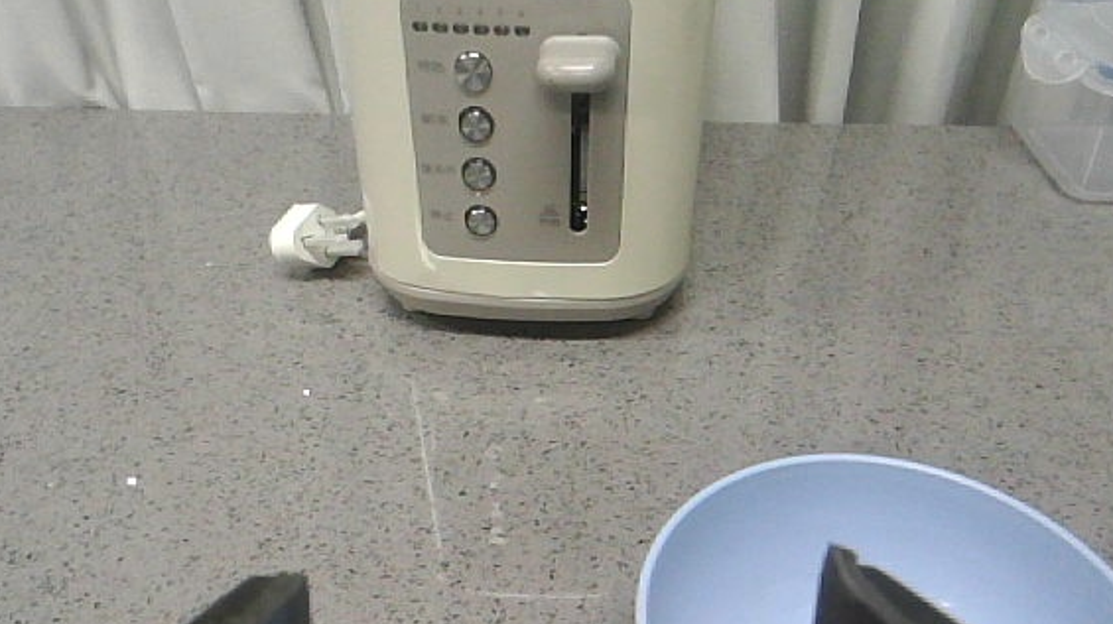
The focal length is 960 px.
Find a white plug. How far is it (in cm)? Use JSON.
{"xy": [312, 235], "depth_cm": 47.1}
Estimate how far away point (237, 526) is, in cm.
35.4
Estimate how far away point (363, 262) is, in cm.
49.8
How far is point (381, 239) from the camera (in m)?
0.421
